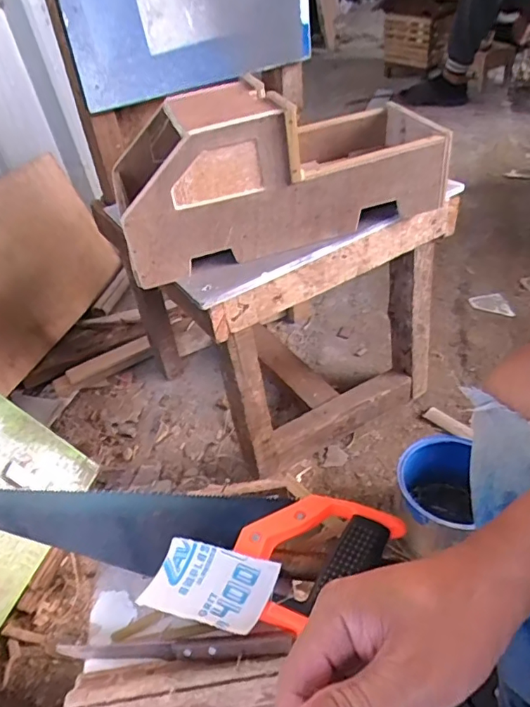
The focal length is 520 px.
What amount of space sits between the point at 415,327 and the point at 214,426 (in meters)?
0.40

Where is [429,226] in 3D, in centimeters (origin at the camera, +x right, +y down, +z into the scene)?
(22.5, -17.4, 71.3)

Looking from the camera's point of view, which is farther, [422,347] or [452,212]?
[422,347]

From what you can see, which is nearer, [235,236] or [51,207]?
[235,236]

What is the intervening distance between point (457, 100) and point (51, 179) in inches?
56.74

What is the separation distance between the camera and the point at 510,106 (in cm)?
183.9

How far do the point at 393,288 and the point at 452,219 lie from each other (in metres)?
0.14

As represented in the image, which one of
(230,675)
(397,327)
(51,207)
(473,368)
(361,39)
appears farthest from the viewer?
(361,39)

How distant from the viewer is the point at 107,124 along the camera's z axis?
746 mm

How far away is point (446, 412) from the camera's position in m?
0.93

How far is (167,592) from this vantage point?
1.373 ft

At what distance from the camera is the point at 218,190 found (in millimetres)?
567

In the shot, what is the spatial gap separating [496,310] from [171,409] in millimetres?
710

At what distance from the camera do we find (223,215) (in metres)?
0.58

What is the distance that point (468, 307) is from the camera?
1.11 metres

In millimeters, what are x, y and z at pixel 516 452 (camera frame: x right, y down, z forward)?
(193, 76, 397)

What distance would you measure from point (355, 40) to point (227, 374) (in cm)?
196.1

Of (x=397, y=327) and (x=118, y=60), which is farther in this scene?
(x=397, y=327)

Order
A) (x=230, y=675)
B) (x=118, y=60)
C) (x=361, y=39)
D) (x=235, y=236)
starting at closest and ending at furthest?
(x=230, y=675)
(x=235, y=236)
(x=118, y=60)
(x=361, y=39)

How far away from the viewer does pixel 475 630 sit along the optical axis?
0.23 meters

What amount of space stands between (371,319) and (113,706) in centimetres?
87.2

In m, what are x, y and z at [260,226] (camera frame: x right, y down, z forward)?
(-0.005, -0.149, 0.608)

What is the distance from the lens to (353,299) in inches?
46.51
